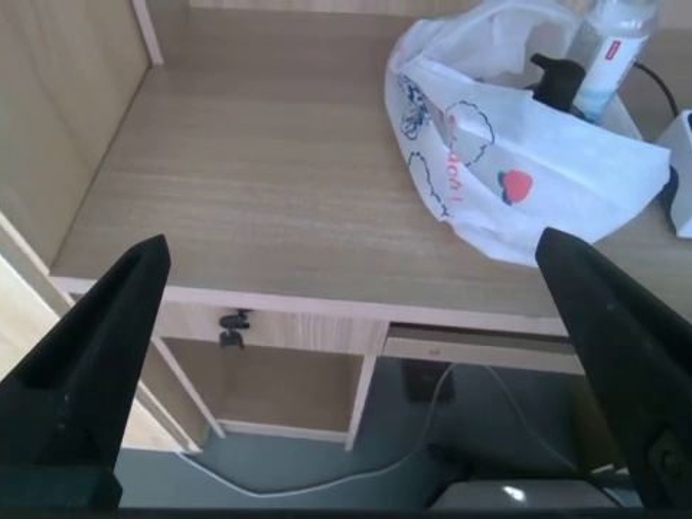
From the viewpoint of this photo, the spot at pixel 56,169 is 16 inches away.
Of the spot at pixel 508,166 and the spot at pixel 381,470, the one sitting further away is the spot at pixel 381,470.
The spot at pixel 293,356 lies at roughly 38 inches from the camera.
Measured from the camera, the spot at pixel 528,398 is 42 inches away.
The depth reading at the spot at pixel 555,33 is 21 inches.
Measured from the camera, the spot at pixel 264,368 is 38 inches away.
